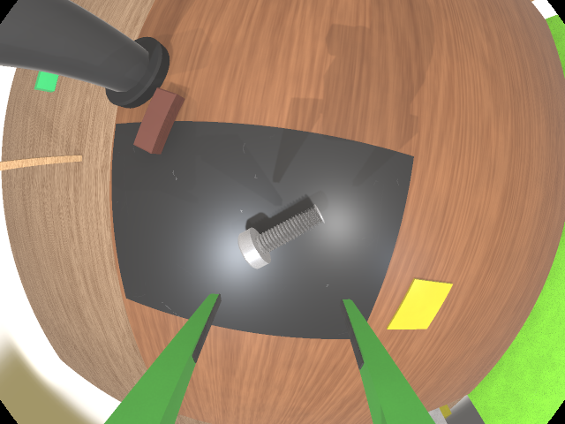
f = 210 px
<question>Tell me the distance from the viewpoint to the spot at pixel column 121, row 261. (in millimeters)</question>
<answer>Roughly 228mm.</answer>
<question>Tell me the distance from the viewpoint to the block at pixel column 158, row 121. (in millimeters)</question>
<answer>Roughly 169mm.</answer>
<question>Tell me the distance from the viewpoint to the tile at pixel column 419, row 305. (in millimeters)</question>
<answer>Roughly 235mm.</answer>
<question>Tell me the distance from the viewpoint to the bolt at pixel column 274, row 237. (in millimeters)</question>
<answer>Roughly 187mm.</answer>
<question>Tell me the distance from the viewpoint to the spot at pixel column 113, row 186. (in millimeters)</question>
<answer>Roughly 205mm.</answer>
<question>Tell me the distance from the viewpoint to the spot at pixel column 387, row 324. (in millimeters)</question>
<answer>Roughly 246mm.</answer>
